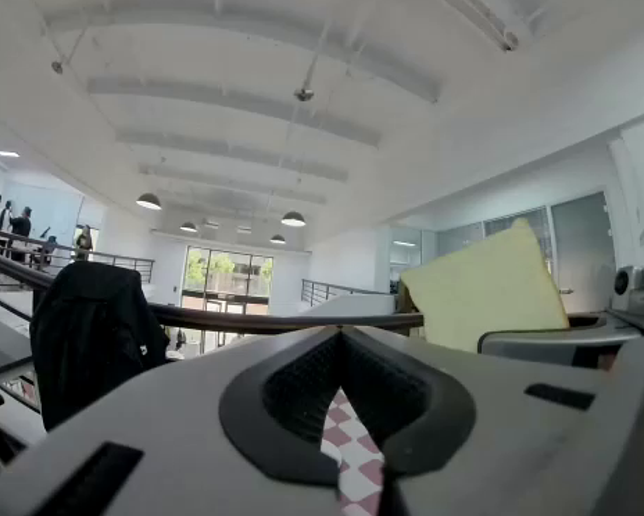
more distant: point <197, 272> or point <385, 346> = Point <197, 272>
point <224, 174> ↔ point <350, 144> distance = 3.08 m
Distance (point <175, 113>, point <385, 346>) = 4.49 m
